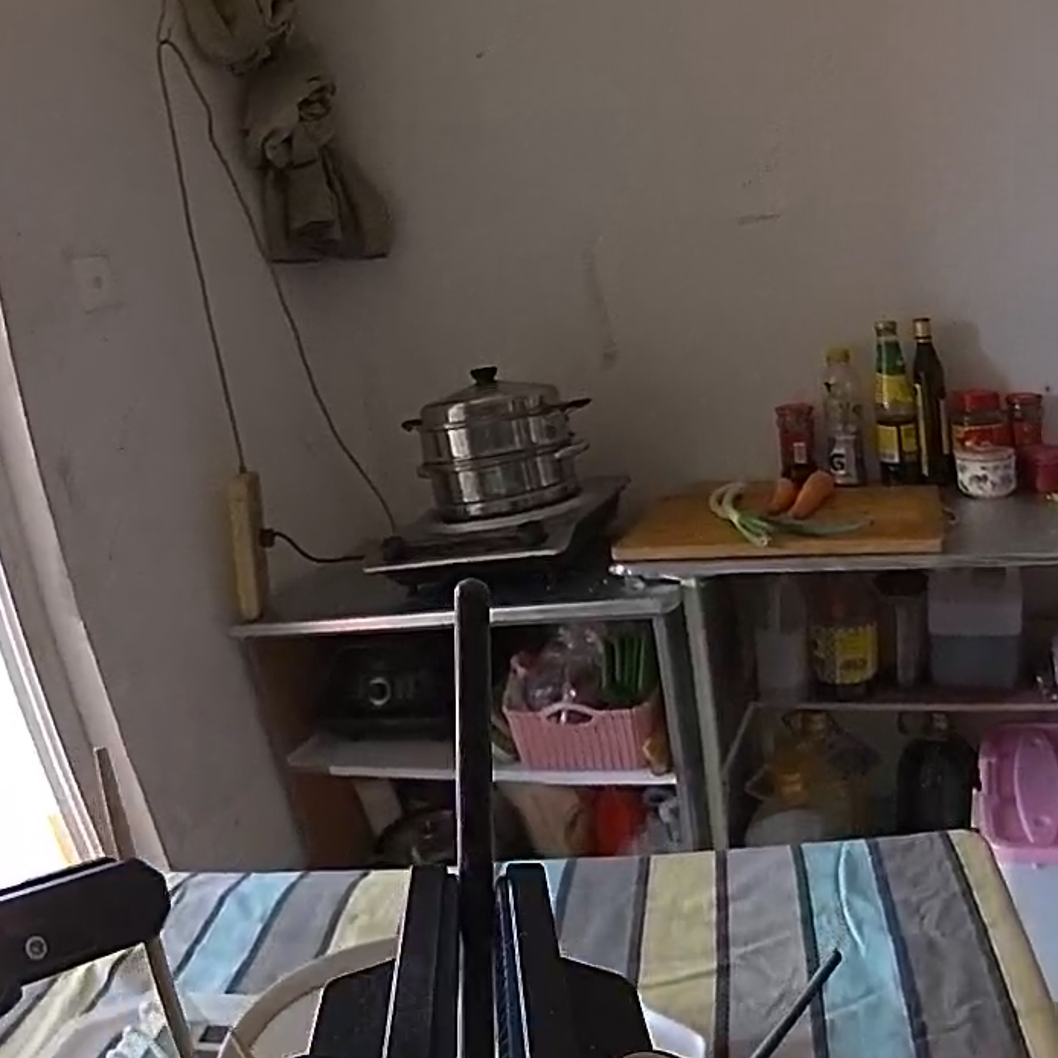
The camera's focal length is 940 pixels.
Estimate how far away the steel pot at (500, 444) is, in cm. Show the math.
Physical span ≈ 25.5 cm
Edges: (419, 444), (584, 444)
Span in pixels = 584 - 419 = 165 px
Depth = focal length × physical span / span in pixels = 940 × 25.5 / 165 = 145.3 cm
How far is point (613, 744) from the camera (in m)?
1.317
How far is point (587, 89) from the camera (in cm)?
141.2
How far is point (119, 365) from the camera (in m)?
1.302
